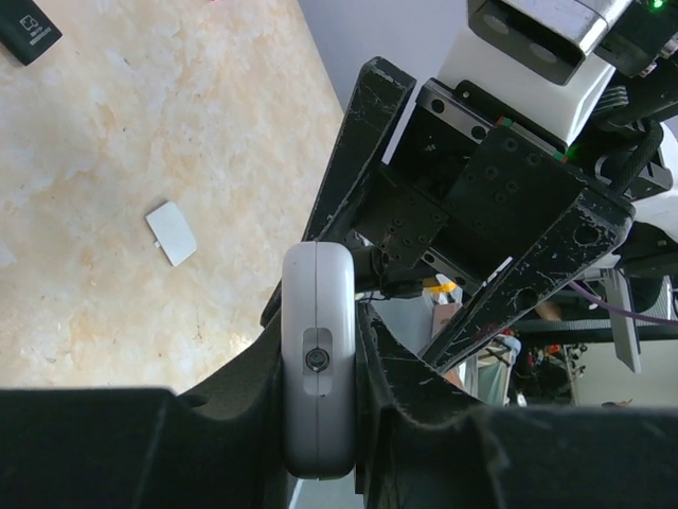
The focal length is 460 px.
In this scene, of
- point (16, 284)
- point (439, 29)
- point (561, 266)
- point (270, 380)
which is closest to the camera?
point (270, 380)

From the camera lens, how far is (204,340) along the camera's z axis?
40.7 centimetres

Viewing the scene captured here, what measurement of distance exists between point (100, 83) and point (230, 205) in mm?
162

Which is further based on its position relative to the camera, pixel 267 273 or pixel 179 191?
pixel 267 273

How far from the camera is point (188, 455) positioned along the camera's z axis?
3.9 centimetres

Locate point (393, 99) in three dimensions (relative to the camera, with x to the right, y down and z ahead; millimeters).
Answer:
(21, -60, 177)

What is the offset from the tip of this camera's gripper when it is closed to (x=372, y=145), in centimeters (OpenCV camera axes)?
(1.7, -6.4, 3.8)

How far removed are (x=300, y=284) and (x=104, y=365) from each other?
27.6 cm

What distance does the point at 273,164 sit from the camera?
54.6 centimetres

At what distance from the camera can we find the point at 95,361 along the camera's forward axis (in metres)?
0.311

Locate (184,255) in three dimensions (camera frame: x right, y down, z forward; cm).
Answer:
(-13.5, 0.0, 39.7)

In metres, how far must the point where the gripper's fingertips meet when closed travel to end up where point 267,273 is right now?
0.367

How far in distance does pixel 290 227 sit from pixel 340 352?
0.472m

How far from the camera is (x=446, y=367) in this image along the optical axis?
0.631ft

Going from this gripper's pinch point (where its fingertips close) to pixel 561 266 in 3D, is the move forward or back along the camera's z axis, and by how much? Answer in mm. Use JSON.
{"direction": "forward", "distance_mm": 25}

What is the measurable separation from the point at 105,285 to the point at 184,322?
82 mm

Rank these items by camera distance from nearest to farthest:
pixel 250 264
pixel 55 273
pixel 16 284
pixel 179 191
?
pixel 16 284, pixel 55 273, pixel 179 191, pixel 250 264

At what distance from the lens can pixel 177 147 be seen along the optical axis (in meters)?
0.409

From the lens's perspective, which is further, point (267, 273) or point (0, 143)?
point (267, 273)

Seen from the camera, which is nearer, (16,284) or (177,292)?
(16,284)

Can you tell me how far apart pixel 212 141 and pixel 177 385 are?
23.4 centimetres

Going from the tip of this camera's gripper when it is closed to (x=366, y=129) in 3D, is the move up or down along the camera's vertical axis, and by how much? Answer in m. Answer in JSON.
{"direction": "up", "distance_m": 0.070}

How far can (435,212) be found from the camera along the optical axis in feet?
0.690

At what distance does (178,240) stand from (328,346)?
1.064 ft

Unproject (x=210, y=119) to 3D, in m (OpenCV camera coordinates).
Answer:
(-0.129, -0.135, 0.455)

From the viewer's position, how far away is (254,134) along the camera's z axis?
52.1 centimetres

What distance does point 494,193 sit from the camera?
19.0 centimetres
